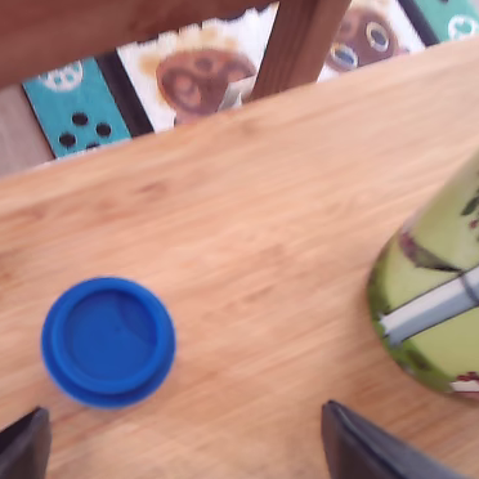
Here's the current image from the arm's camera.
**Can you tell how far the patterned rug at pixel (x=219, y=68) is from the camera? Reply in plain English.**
The camera is 113.3 centimetres from the patterned rug.

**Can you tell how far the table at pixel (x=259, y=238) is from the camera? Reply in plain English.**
The camera is 22.5 centimetres from the table.

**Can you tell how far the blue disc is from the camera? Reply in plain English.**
The camera is 16.0 centimetres from the blue disc.

